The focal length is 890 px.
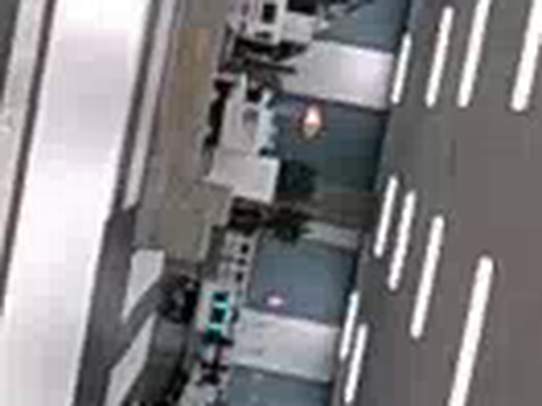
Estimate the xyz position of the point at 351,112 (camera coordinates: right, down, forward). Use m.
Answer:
(1.245, -1.425, 13.789)

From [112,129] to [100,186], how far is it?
11.2 cm

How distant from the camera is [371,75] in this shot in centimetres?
1368.7

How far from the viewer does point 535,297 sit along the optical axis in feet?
18.14

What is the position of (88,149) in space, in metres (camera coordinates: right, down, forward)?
(-0.314, -0.094, 1.535)

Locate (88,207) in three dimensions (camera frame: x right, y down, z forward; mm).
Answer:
(-330, 5, 1622)

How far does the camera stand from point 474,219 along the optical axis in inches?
299.76

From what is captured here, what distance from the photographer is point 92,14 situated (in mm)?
1385

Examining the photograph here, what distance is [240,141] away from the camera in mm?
9917

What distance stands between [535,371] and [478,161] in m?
3.04

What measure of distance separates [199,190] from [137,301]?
116.5cm

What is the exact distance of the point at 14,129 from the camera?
3.47 meters

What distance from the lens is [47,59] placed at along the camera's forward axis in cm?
120.9

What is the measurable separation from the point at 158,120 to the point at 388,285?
5641mm

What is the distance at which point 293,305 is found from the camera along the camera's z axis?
46.518 ft

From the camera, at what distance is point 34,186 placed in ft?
4.17

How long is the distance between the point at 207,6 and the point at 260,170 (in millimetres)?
4390
